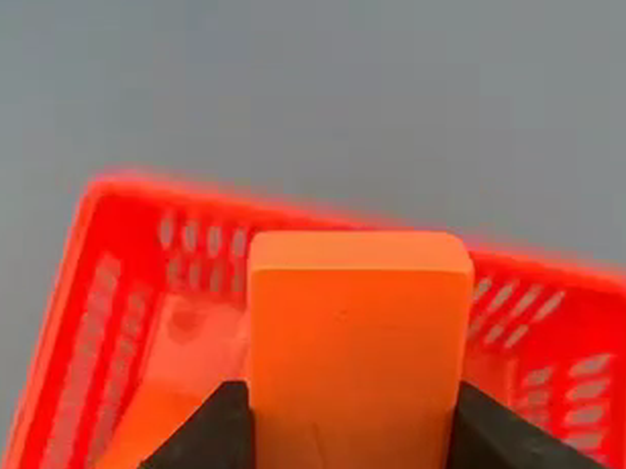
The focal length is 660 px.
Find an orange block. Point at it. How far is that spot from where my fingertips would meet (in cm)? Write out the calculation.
Where the fingertips would meet: pixel (350, 421), depth ~ 11.0 cm
Orange block: pixel (357, 292), depth ~ 8.6 cm
Forward = object depth - fingertip depth = 8.6 - 11.0 = -2.4 cm
Right of the fingertips ~ -0.1 cm
Down from the fingertips ~ -2.1 cm
Distance = sqrt(forward**2 + right**2 + down**2) = sqrt((-2.4)**2 + (-0.1)**2 + (-2.1)**2) = 3.2 cm
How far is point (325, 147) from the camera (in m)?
0.26
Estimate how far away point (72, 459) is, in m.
0.19
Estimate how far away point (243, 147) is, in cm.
25.6
